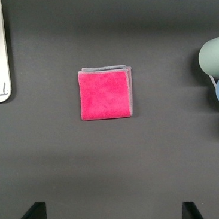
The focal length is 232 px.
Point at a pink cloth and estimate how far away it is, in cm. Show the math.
Pixel: (105, 95)
Opposite edges: (79, 94), (132, 91)
Span in the image = √((132 − 79)² + (94 − 91)²) = 53 px
Physical span ≈ 12.3 cm
Distance from the camera = focal length × physical span ÷ span in the image = 232 × 12.3 ÷ 53 = 53.8 cm
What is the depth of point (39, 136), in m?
0.58
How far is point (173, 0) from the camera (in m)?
0.52
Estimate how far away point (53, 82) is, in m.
0.56
